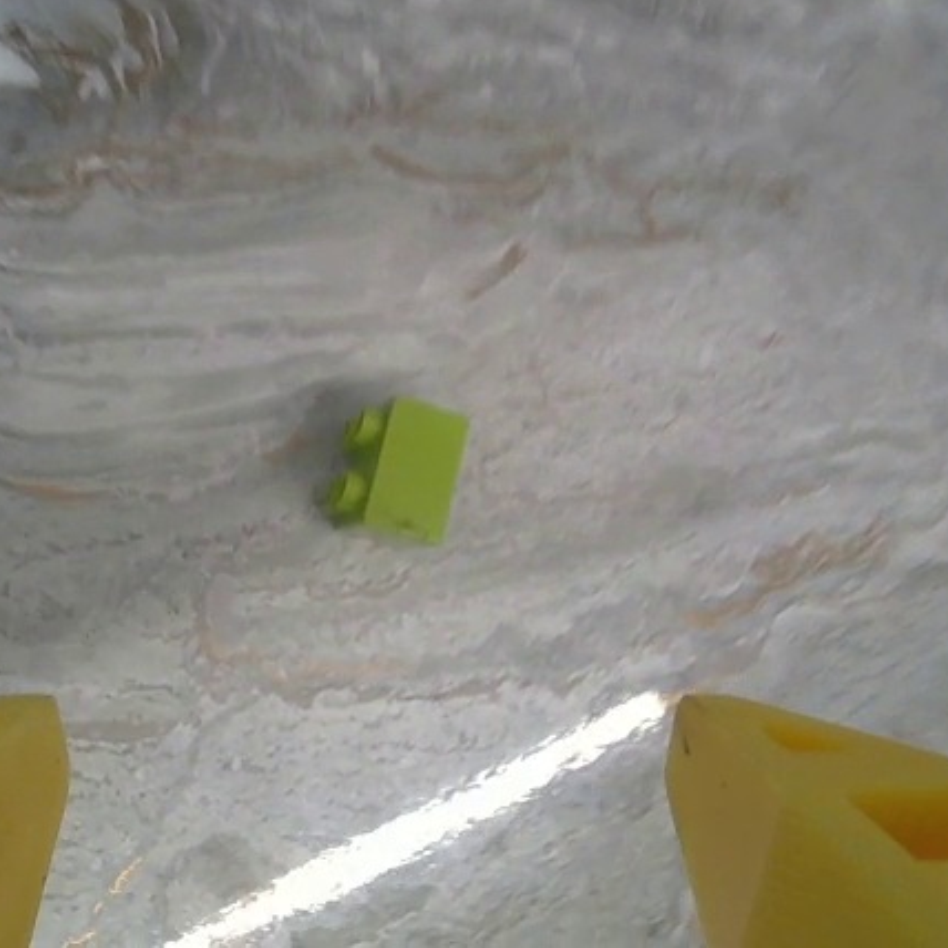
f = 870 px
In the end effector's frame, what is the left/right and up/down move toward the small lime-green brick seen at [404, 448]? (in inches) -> right: 0.4, down: 0.9
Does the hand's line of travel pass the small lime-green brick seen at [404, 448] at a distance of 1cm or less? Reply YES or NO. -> NO
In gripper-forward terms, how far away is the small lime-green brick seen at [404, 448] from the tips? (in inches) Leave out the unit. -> 4.4
